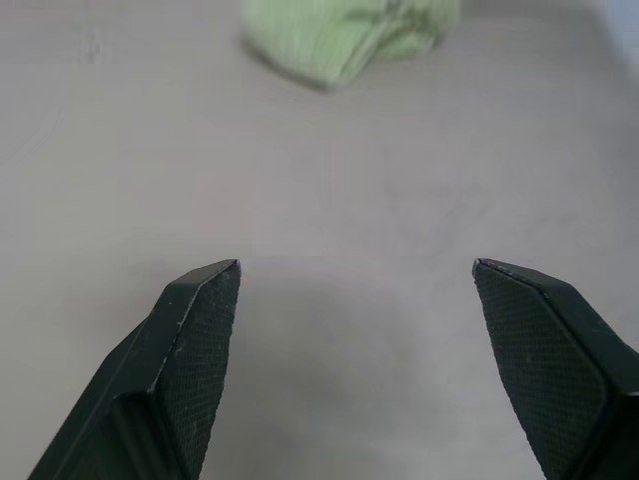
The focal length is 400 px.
Between the point at <615, 353> and the point at <335, 55>, the one closer to the camera is the point at <615, 353>.
Of the point at <414, 225> and the point at <184, 308>, the one with the larger depth is the point at <414, 225>.
Measured from the camera, the point at <507, 304> is 85 millimetres away.
Relative to the camera, the point at <299, 19> sits at a depth of 313 millimetres.
In camera coordinates, the point at <457, 225> has a depth of 220 millimetres.
